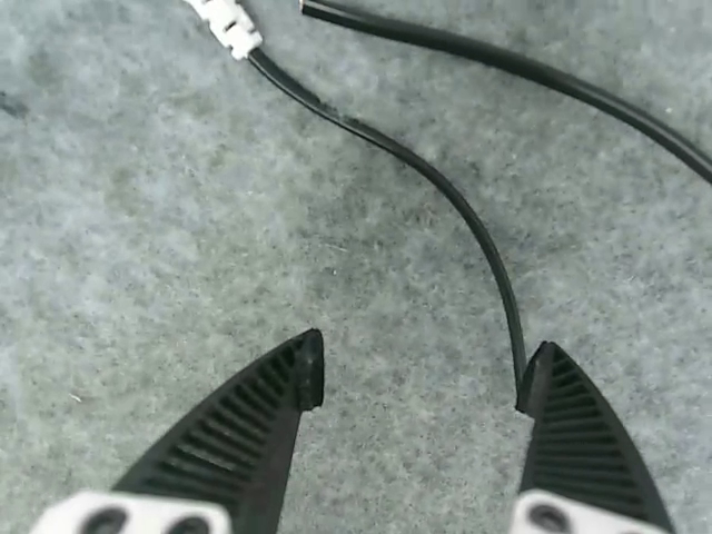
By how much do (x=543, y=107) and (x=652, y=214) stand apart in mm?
43

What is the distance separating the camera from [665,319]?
0.480ft

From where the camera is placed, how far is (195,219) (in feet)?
0.449

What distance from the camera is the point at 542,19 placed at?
12.9 centimetres

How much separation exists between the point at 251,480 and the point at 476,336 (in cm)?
8.1

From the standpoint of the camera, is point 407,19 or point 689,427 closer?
point 407,19

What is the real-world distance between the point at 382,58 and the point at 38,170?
3.74 inches

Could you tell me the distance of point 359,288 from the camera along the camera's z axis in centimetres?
14.2

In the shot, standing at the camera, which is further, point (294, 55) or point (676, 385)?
point (676, 385)

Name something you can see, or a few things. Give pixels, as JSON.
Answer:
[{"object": "black cord", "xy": [453, 195]}]

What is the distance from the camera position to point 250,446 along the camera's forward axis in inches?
3.55

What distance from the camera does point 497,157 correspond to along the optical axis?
0.136 meters

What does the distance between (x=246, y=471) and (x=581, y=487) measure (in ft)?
0.182

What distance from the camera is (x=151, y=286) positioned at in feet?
0.460

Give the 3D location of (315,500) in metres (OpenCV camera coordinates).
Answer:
(-0.016, 0.071, 0.154)

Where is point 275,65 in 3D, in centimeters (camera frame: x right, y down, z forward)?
(-2.3, -5.2, 12.8)

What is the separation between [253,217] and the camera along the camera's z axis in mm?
137
